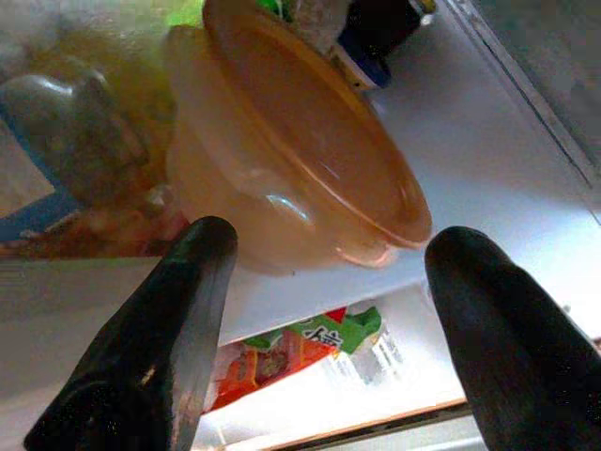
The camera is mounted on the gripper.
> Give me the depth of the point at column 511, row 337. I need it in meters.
roughly 0.065 m
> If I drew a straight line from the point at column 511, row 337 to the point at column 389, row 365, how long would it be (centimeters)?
roughly 44.7 cm
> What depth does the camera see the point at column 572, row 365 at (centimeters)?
roughly 5.7 cm
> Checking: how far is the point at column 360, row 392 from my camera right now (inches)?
roughly 19.9 in
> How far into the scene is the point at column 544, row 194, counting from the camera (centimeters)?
roughly 37.0 cm
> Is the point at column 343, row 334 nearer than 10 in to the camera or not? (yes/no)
no
